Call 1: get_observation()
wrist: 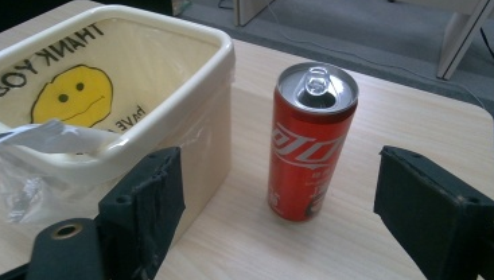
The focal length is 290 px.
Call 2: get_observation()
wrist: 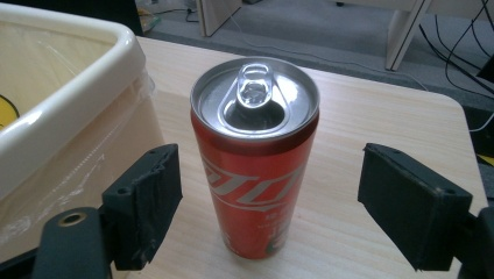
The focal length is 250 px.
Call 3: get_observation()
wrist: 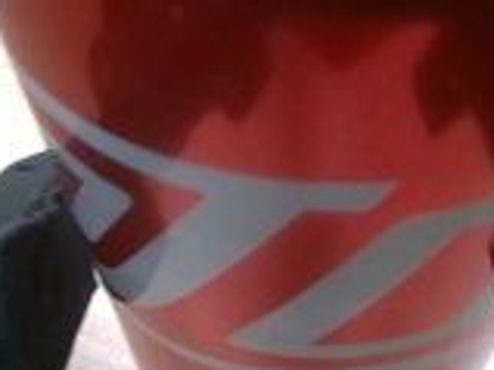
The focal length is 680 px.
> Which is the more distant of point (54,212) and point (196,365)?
It would be point (54,212).
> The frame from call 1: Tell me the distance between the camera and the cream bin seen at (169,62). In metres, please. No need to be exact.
0.29 m or so.
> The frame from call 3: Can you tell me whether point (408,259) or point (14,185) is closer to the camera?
It's point (408,259).
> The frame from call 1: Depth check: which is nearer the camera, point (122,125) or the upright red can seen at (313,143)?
The upright red can seen at (313,143) is the nearer one.
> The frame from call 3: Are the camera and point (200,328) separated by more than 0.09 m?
No.
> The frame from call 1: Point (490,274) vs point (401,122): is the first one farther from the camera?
No.
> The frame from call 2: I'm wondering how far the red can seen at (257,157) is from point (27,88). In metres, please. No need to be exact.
Somewhere around 0.23 m.
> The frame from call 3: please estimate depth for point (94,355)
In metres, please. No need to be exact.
Approximately 0.17 m.
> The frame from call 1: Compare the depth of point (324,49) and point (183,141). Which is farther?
I think point (324,49).
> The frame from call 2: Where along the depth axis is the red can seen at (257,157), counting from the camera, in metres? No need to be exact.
0.10 m from the camera.
